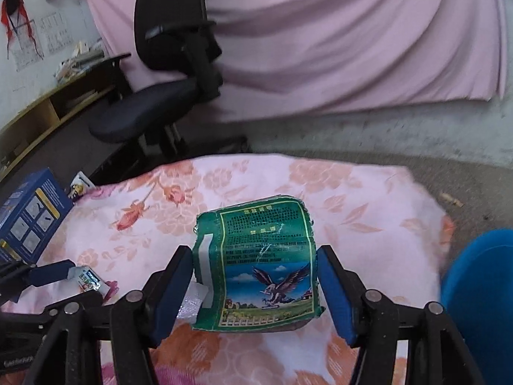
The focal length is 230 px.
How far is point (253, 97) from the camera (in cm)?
93.2
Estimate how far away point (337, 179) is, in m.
0.220
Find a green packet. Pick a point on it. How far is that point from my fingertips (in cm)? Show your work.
Where the fingertips would meet: at (253, 256), depth ≈ 12.9 cm
Green packet: at (255, 251), depth ≈ 11.3 cm
Ahead = object depth - fingertip depth = 11.3 - 12.9 = -1.6 cm
Right of the fingertips ≈ 0.0 cm
Down from the fingertips ≈ -0.7 cm
Total distance = √(ahead² + right² + down²) = √((-1.6)² + 0.0² + (-0.7)²) = 1.7 cm
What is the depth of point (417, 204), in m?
0.180
